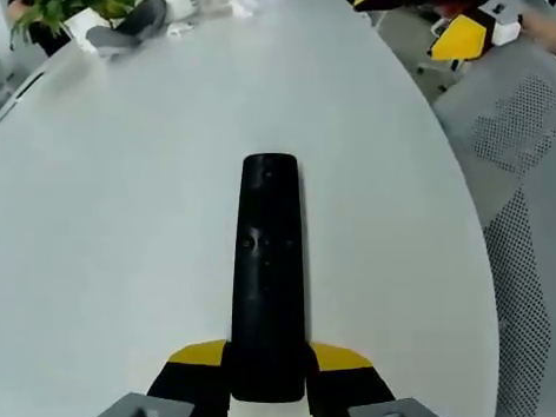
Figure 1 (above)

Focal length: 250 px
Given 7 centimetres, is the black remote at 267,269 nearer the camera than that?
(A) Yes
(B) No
(B)
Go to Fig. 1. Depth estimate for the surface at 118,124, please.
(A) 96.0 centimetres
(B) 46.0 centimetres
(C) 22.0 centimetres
(C)
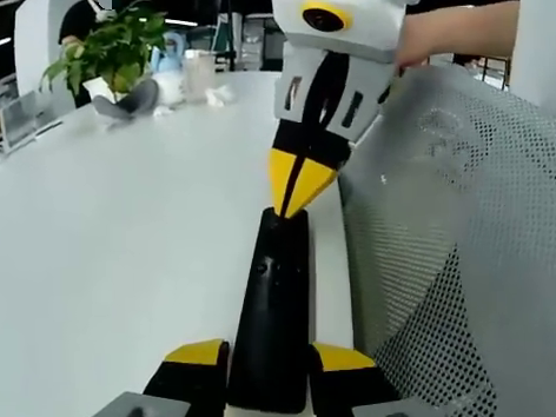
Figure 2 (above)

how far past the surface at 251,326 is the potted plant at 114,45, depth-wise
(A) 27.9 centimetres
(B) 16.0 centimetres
(A)
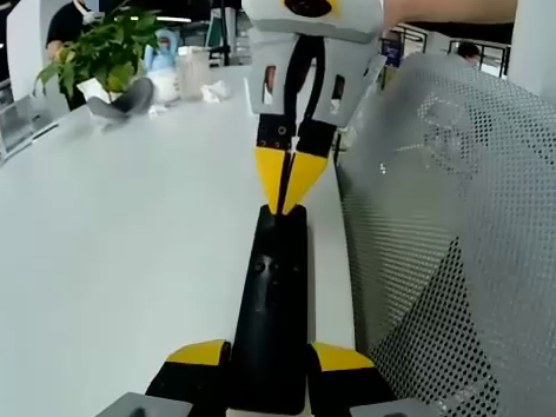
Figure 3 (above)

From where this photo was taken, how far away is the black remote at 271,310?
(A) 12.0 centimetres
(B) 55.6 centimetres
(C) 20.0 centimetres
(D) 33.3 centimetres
(A)
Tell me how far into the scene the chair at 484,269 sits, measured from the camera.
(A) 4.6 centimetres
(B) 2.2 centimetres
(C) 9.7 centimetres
(C)
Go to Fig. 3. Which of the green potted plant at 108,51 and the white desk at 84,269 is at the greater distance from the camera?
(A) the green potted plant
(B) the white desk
(A)
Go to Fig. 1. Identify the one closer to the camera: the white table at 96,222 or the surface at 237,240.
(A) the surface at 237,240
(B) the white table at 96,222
(A)
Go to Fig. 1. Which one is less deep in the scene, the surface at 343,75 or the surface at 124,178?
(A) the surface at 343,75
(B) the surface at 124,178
(B)
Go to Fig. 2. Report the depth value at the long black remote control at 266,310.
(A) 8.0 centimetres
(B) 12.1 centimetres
(B)
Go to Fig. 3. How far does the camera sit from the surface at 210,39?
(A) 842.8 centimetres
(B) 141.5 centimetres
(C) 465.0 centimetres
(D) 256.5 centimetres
(B)
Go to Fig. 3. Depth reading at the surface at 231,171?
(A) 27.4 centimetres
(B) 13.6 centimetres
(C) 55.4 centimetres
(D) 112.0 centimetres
(A)
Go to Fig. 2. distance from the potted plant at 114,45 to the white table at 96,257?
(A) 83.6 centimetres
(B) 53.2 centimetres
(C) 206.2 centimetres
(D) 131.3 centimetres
(B)
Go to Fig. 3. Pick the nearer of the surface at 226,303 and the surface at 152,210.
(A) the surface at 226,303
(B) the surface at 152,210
(A)
